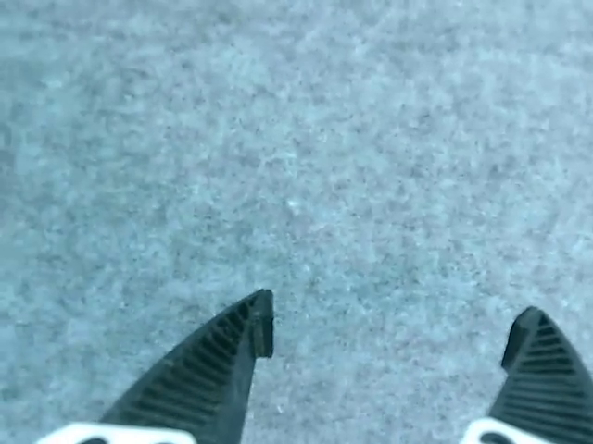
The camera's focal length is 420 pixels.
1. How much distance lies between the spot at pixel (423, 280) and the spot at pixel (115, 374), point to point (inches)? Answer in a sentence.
That's roughly 3.8 inches.
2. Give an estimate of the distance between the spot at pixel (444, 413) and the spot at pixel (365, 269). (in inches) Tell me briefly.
Best guess: 2.0 inches.
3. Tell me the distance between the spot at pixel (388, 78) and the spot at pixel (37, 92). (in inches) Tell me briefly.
Looks like 4.2 inches.
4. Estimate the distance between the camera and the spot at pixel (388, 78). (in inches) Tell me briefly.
Somewhere near 5.2 inches.
